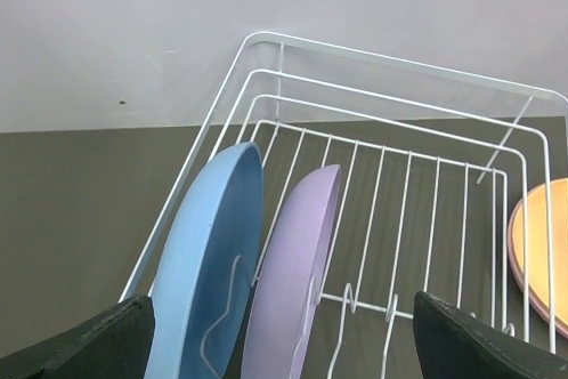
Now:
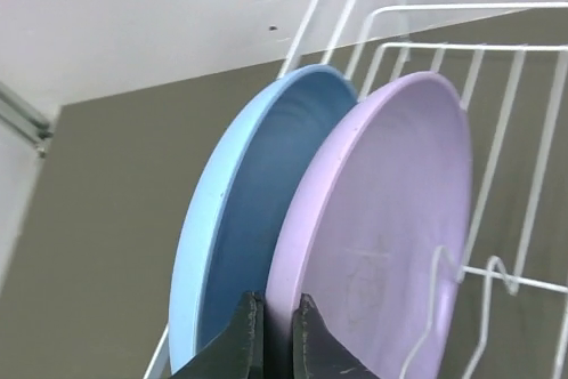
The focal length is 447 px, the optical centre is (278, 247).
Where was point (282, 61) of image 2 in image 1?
[128, 130]
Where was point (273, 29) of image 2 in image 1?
[122, 103]
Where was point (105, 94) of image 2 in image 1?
out of view
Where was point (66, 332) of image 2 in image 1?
out of view
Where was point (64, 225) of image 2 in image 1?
out of view
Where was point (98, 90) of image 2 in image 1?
out of view
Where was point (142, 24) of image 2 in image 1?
out of view
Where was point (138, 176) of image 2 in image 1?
out of view
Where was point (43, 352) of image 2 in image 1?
out of view
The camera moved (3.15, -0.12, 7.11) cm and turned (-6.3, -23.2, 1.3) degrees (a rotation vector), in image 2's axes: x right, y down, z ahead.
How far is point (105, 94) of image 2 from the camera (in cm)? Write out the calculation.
In image 1: out of view, so can't triangulate
Depth ~ 52.0 cm
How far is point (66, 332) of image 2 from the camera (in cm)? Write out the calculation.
In image 1: out of view, so can't triangulate
Depth ~ 40.2 cm
